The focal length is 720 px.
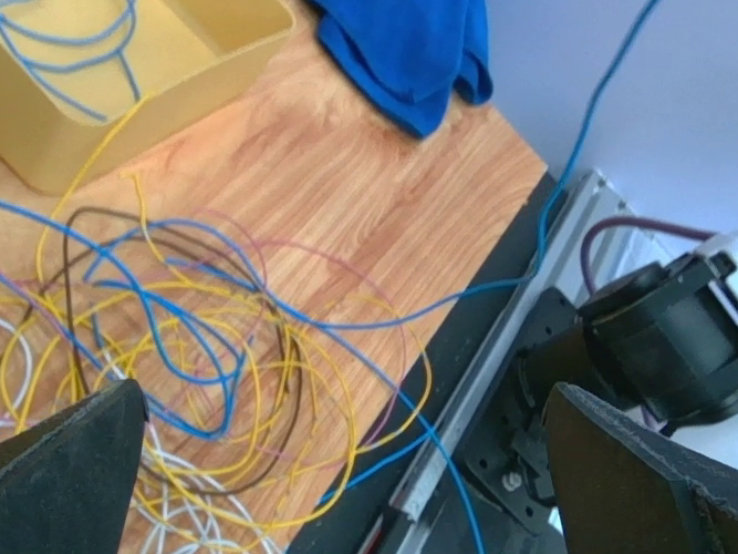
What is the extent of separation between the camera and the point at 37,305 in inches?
11.93

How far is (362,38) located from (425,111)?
0.07 metres

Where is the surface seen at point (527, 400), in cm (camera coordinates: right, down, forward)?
(9.9, 7.8, 45.0)

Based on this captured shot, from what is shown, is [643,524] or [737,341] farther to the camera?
[737,341]

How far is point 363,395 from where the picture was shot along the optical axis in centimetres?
39.7

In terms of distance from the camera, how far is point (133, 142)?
35.7 cm

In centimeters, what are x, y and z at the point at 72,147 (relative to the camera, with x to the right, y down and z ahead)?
(-12.9, -5.6, 31.2)

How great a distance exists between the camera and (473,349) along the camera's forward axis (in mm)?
475

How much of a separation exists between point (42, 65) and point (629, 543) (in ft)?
1.21

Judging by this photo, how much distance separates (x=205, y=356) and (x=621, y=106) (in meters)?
0.49

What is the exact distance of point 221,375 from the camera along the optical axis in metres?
0.34

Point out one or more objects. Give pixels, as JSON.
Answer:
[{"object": "cables", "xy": [177, 325]}]

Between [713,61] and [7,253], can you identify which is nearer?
[7,253]

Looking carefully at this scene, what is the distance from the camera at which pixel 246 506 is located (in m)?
0.32

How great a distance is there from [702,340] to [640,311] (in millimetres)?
33

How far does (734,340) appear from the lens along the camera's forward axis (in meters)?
0.36

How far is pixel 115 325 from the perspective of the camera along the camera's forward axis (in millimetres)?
325

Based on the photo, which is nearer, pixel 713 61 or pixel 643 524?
pixel 643 524
